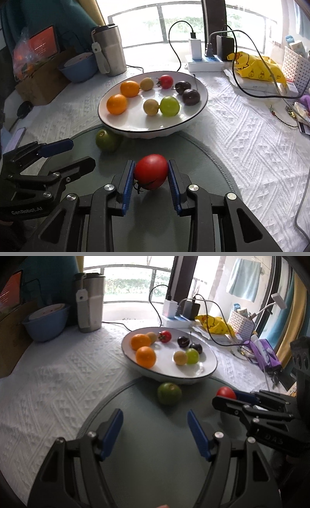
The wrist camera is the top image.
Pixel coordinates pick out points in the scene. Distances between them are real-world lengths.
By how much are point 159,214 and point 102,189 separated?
0.227ft

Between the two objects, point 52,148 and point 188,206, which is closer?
point 188,206

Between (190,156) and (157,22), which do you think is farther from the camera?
(157,22)

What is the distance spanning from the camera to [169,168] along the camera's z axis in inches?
4.18

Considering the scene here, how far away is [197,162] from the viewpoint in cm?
13.8

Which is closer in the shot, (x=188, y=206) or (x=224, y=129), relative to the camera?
(x=188, y=206)

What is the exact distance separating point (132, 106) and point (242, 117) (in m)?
0.189

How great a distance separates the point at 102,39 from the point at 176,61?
0.240 metres

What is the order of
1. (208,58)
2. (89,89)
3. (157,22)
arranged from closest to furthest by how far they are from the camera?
(208,58), (89,89), (157,22)

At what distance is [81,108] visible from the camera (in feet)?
0.867

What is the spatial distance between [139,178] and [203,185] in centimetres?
6.9

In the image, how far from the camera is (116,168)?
0.489ft

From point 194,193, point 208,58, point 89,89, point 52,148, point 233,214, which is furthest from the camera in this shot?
point 89,89

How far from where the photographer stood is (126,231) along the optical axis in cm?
9.4

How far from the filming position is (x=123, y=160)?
156mm

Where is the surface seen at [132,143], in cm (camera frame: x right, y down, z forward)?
(-3.0, 2.4, 17.3)

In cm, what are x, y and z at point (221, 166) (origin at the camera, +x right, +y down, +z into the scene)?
(7.6, 4.5, 12.7)

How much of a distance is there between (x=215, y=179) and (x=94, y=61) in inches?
17.50

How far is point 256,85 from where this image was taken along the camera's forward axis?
0.197 meters

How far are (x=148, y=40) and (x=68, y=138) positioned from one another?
1.934 m

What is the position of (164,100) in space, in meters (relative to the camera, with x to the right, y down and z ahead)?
(0.013, -0.036, 0.177)

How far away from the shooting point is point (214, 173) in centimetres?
12.4

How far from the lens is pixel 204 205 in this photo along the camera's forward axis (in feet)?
0.193
